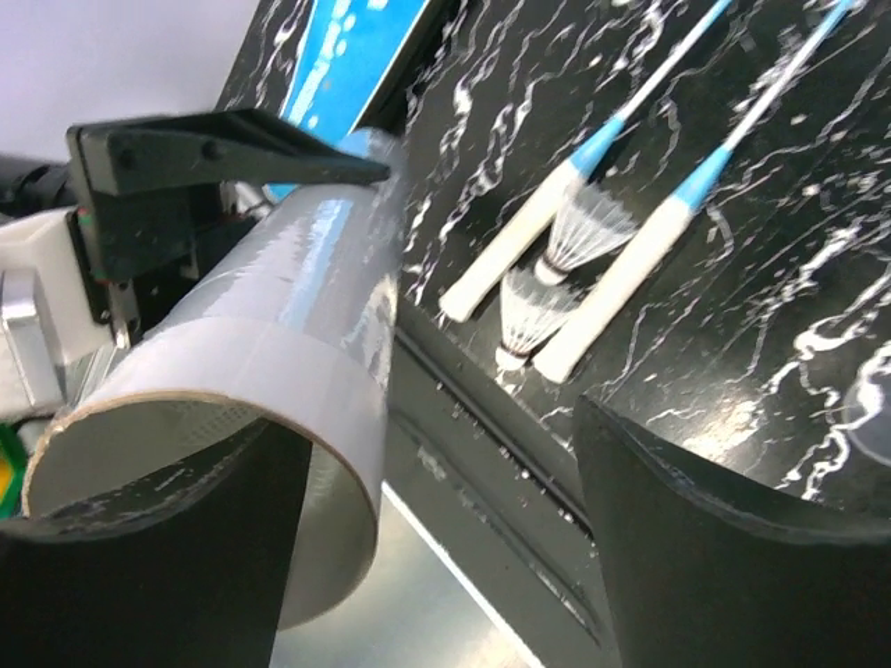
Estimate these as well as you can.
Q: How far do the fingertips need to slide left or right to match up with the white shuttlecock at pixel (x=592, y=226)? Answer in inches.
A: 4.0 in right, roughly.
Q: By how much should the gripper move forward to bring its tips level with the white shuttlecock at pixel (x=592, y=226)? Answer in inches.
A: Close to 9.0 in.
